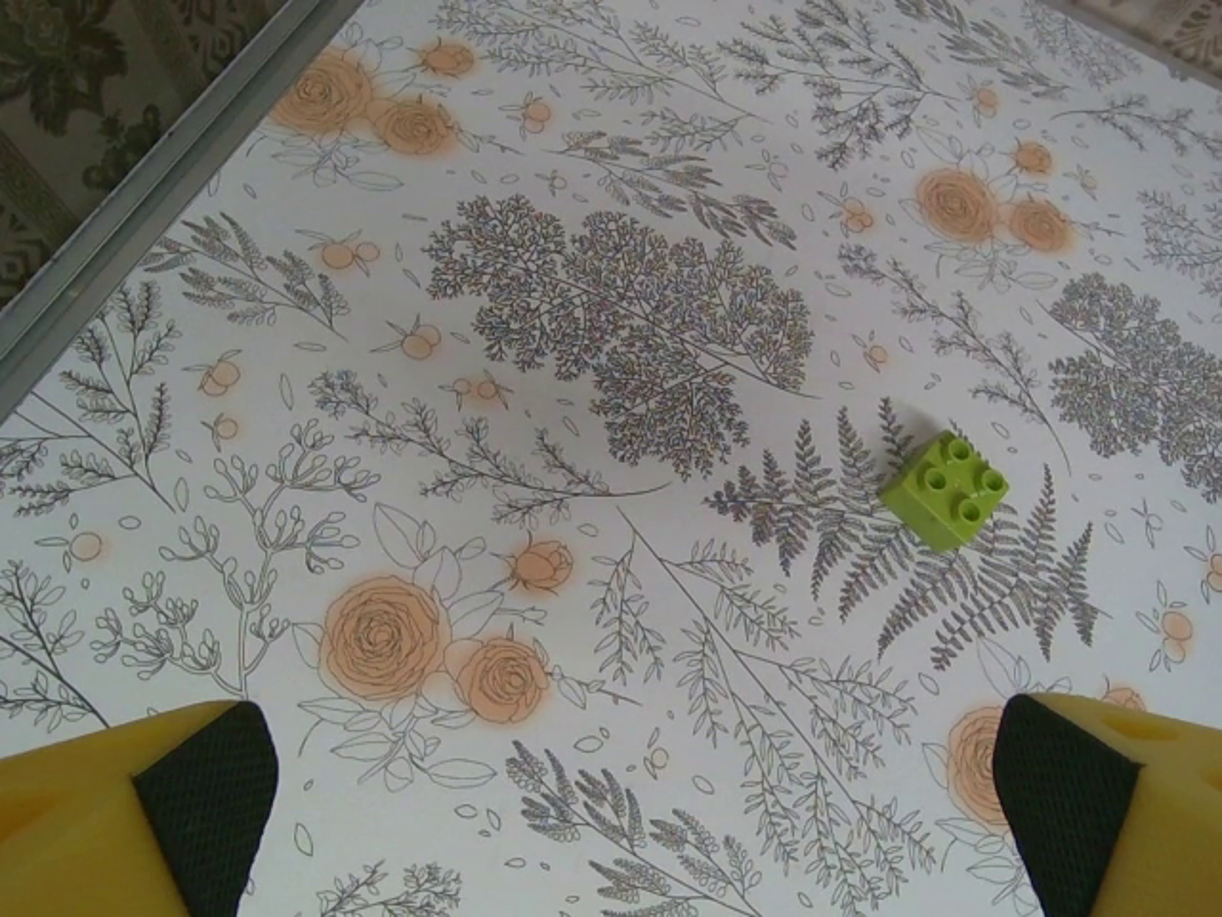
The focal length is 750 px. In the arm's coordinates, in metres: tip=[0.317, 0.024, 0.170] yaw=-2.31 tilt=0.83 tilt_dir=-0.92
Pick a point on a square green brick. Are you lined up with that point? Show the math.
Square green brick: at (944, 490)
Where the gripper would land if lowered vertically: (536, 735)
Offset right in the image ~ 0.142 m
Offset up in the image ~ 0.081 m
Image right, in the arm's axes = (cos(yaw), sin(yaw)) = (cos(-2.31), sin(-2.31)) = (-0.674, -0.739)
Image up, in the arm's axes = (-sin(yaw), cos(yaw)) = (0.739, -0.674)
Move = offset right * image right + offset up * image up = 0.142 * (-0.674, -0.739) + 0.081 * (0.739, -0.674) = (-0.036, -0.160) m
Goal = tip + move = (0.317, 0.024) + (-0.036, -0.160) = (0.281, -0.136) m
Length of the move = sqrt((-0.036)**2 + (-0.160)**2) = 0.164 m
Lined up (within 0.02 m)? 0.164 >= 0.02, so no
